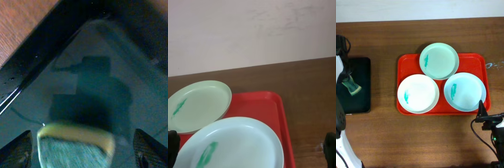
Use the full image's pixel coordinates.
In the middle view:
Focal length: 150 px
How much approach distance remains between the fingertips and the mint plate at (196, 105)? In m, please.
0.285 m.
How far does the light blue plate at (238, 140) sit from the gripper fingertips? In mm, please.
It's 223 mm.
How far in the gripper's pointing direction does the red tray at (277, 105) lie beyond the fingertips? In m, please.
0.247 m or so.
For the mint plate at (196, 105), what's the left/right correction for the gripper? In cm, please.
15.2 cm left to line up with the mint plate at (196, 105).
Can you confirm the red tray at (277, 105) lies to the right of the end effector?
Yes.
